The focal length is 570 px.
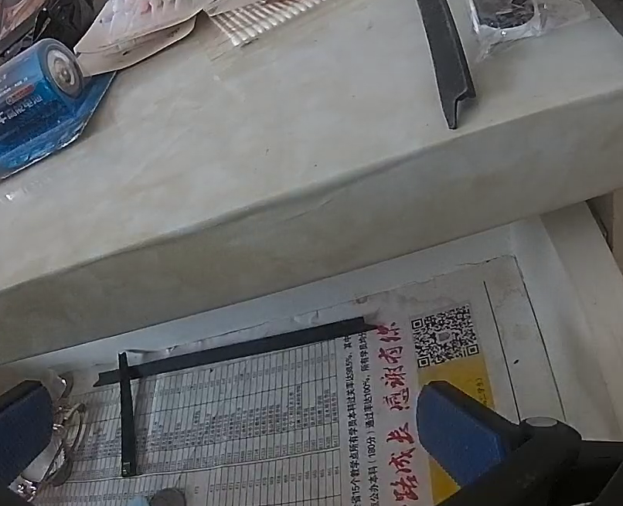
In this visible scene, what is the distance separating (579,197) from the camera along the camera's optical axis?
0.140m

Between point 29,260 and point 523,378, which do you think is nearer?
point 29,260

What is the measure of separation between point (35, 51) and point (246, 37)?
3.60 inches

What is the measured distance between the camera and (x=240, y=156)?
0.539 ft

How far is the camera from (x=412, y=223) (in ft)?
0.488

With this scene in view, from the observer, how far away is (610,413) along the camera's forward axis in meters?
0.129

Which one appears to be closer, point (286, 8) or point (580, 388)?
point (580, 388)

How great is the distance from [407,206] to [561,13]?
0.068 m

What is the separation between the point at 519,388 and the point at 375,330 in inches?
3.11

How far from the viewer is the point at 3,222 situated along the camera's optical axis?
20.4cm

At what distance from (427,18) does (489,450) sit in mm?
118

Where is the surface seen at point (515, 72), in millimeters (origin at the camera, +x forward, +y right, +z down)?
(133, 52, -44)

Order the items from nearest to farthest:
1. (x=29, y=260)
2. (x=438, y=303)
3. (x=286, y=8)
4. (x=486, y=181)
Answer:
(x=486, y=181) → (x=29, y=260) → (x=286, y=8) → (x=438, y=303)

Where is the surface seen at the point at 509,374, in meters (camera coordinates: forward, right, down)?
(0.236, 0.086, 0.052)

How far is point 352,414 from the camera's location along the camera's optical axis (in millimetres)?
254

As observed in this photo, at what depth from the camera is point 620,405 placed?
4.91 inches

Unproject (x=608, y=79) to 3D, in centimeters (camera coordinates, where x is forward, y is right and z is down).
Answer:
(11.8, 7.0, -3.9)

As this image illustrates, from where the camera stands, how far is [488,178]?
0.137 m

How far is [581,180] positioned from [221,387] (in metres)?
0.215

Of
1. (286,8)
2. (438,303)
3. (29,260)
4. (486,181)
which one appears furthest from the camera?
(438,303)

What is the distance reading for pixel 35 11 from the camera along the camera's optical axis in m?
0.327

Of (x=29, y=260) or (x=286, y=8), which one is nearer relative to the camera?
(x=29, y=260)

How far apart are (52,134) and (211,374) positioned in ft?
0.490
